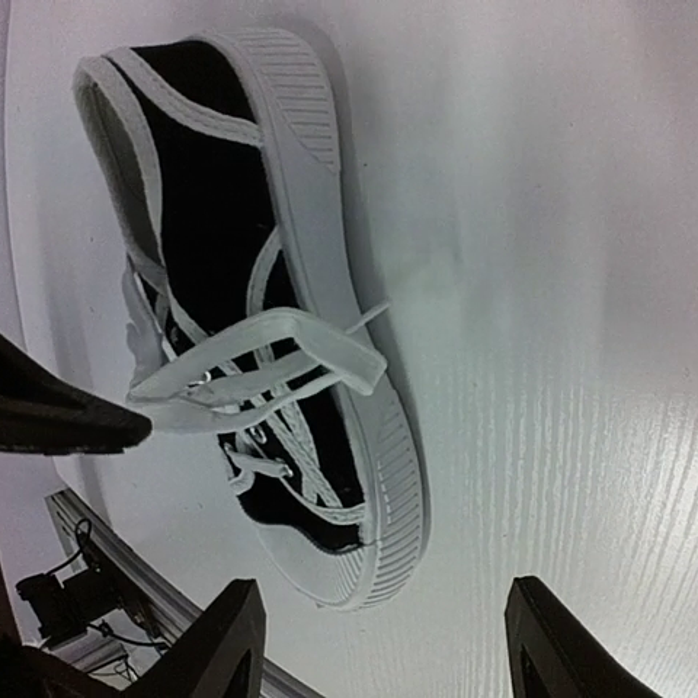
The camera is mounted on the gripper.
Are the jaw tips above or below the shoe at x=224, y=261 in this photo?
below

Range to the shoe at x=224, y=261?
roughly 146 mm

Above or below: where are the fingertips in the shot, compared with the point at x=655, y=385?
below

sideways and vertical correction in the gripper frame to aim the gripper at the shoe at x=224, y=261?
48 mm left / 48 mm up

